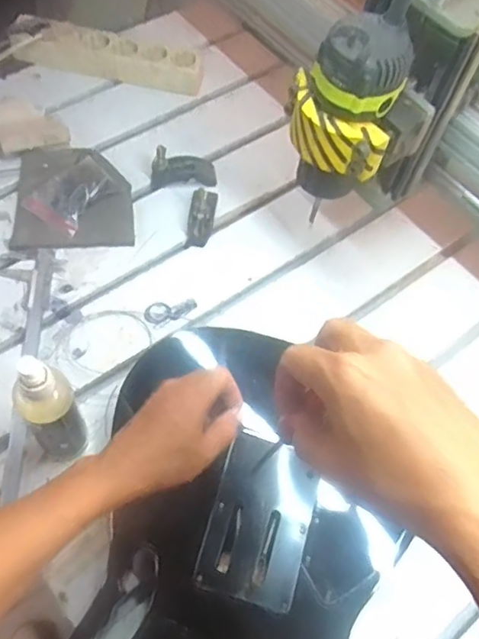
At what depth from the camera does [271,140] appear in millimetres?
868

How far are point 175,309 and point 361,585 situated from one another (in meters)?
0.36

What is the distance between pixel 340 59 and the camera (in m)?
0.50

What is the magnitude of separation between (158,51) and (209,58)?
0.10 meters

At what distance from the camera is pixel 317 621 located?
0.48 meters

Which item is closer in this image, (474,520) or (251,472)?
(474,520)

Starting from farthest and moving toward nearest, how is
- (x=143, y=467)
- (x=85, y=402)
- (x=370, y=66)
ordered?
(x=85, y=402) → (x=370, y=66) → (x=143, y=467)

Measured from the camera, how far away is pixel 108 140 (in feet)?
2.74

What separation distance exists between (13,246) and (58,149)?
0.16m

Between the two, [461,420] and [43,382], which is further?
[43,382]

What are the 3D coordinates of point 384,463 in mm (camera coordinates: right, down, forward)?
(67, 67, 269)

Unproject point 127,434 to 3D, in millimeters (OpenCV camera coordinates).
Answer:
(-91, 94, 467)

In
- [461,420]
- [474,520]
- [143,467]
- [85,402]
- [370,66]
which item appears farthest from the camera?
[85,402]

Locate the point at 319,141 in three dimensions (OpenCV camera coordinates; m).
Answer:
(0.073, -0.163, 0.549)

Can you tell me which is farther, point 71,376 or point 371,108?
point 71,376

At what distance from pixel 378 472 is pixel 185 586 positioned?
0.970 feet

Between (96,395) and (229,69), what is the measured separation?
0.58 meters

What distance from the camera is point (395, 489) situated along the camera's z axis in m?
0.27

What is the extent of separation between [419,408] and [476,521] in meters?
0.06

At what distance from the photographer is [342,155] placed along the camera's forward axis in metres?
0.55

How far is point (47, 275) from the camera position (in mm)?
703

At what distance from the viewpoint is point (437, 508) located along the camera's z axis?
0.833ft

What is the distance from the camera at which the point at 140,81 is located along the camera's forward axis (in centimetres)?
88.0
